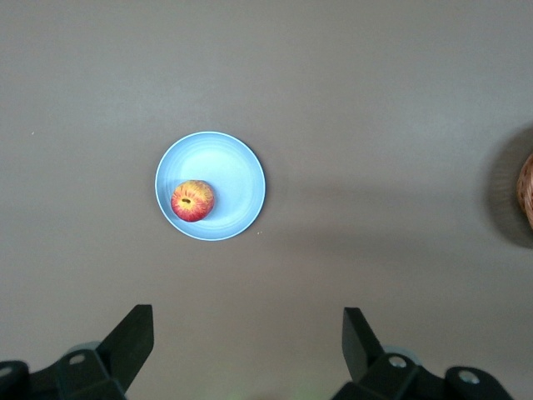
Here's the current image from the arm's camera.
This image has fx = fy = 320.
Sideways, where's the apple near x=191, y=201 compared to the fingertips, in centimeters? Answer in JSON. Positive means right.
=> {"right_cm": -12.2}
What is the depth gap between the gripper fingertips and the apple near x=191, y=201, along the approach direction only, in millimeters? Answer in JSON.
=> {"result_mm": 390}
